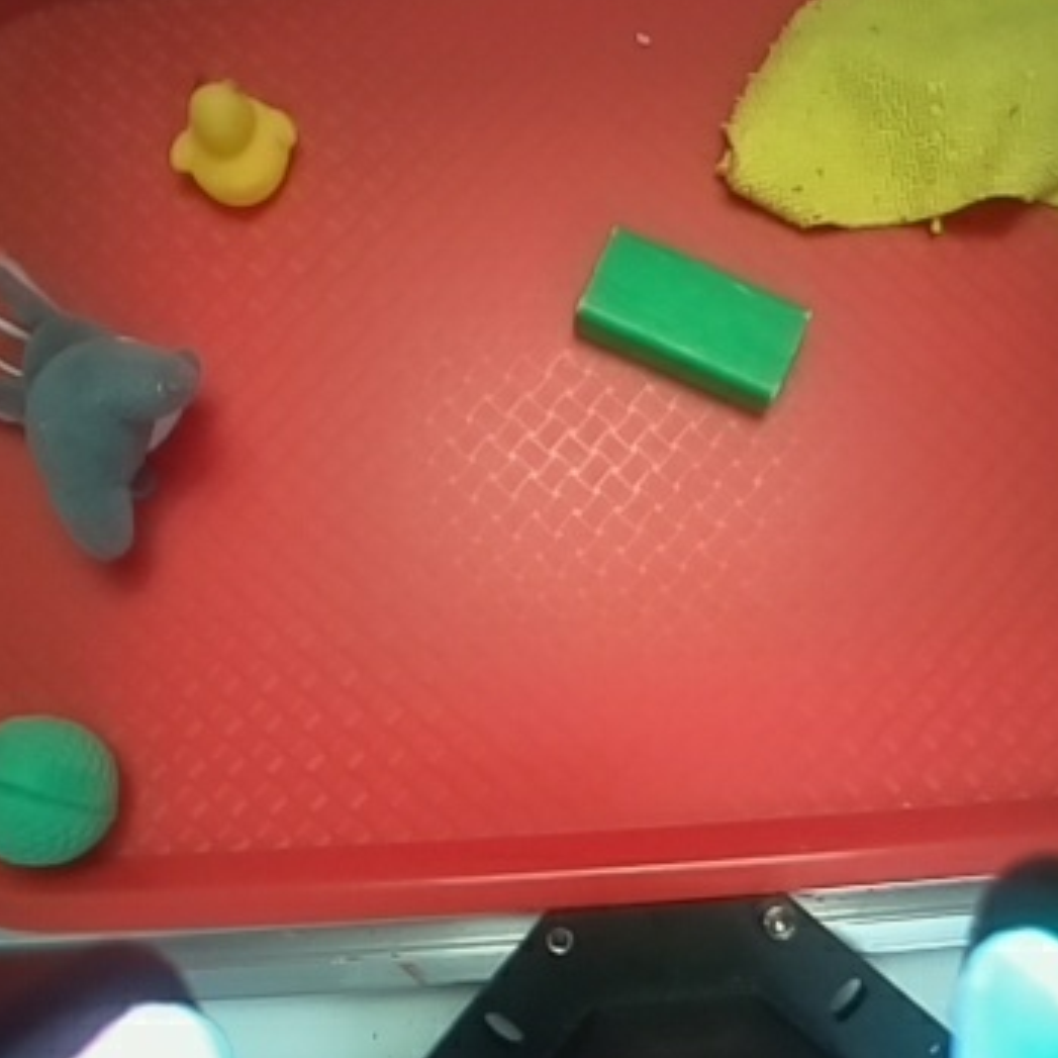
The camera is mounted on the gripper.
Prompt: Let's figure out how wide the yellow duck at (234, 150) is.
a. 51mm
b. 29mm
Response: b

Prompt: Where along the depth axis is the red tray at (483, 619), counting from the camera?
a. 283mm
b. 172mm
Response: a

